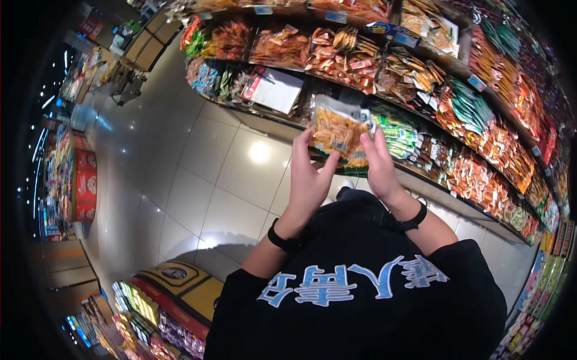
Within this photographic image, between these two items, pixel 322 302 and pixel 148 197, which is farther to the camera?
pixel 148 197

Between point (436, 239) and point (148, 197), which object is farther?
point (148, 197)

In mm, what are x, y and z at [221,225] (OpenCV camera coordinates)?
(-756, 448, 1607)

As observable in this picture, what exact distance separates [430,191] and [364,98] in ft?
3.79

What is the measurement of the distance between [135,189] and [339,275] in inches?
96.91

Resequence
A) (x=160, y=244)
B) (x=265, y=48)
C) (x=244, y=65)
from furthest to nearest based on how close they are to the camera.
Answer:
(x=160, y=244), (x=244, y=65), (x=265, y=48)

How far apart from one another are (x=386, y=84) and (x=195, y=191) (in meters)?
1.77

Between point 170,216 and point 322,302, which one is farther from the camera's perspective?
point 170,216

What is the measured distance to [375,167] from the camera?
0.27 meters

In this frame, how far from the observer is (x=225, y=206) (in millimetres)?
1623

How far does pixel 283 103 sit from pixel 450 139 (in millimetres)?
921

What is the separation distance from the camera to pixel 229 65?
3.050 feet

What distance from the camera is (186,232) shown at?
1596 mm

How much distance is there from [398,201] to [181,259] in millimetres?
2089

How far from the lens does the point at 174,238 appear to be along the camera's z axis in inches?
62.13

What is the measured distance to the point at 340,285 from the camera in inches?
8.54

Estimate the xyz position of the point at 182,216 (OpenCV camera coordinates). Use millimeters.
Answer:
(-1206, 389, 1589)

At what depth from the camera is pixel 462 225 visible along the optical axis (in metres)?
1.30

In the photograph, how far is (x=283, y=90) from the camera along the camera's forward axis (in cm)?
88.4

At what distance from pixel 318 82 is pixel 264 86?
0.936 ft

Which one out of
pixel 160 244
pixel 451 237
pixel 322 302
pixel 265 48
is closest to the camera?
pixel 322 302

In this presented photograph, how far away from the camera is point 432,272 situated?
0.615ft

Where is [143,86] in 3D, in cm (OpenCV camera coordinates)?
(-232.5, -136.7, 172.3)
